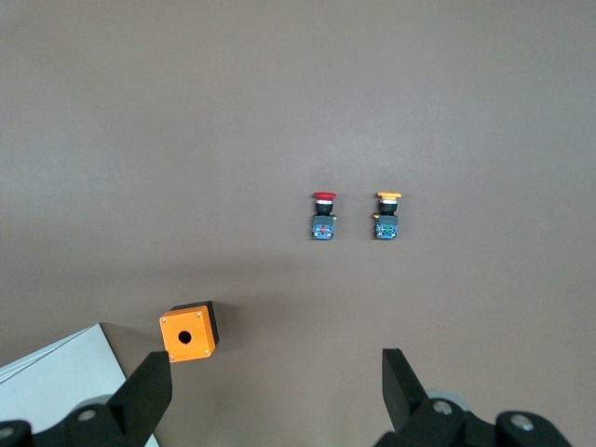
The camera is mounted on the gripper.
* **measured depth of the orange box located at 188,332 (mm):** 597
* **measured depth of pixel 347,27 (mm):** 592
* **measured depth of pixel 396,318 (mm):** 637
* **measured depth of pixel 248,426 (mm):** 663
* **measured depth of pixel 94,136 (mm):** 620
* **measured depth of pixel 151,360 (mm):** 138
